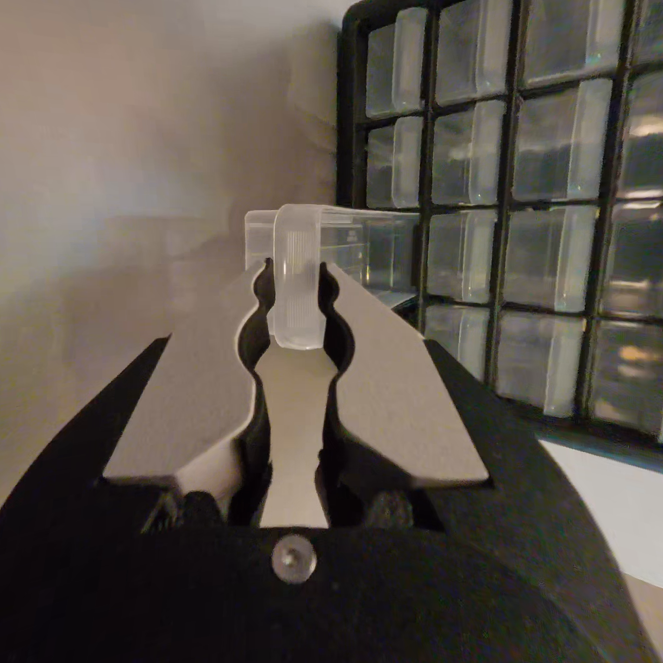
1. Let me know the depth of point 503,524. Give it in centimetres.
6.3 centimetres
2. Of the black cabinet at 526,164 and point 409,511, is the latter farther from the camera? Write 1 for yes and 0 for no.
0
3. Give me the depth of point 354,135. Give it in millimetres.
245 millimetres
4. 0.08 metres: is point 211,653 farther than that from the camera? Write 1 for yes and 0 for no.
0
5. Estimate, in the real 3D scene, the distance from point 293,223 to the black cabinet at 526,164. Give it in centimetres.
15.3 centimetres
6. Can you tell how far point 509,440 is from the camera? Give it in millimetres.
75 millimetres
